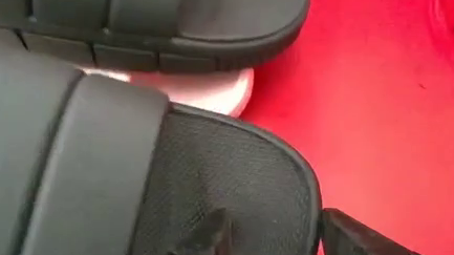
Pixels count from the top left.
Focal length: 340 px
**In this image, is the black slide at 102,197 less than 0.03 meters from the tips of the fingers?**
Nope.

